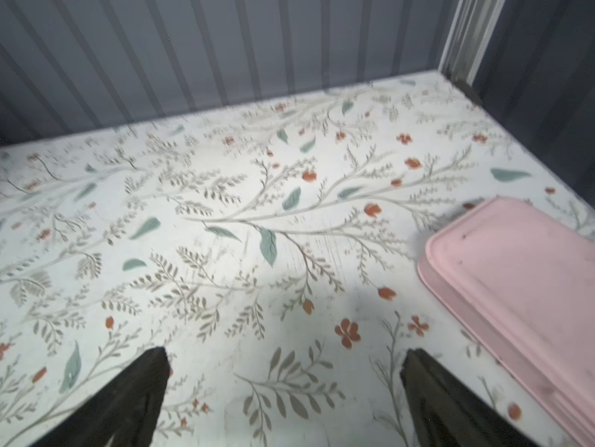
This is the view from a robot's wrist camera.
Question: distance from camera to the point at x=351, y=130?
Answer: 307 mm

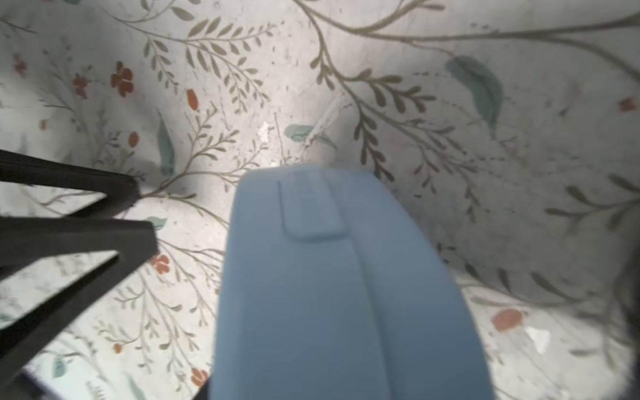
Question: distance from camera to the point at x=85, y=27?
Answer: 174 mm

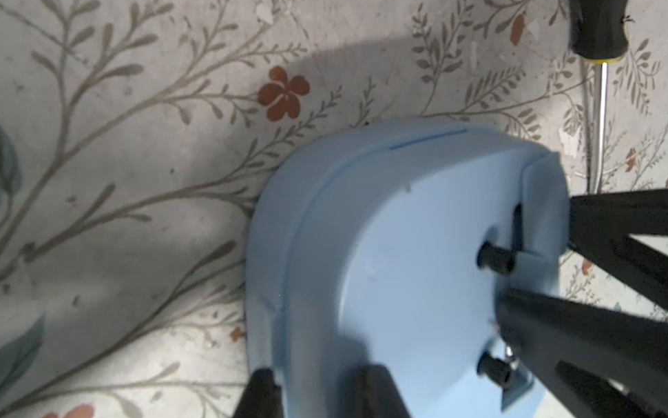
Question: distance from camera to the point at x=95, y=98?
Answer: 88 mm

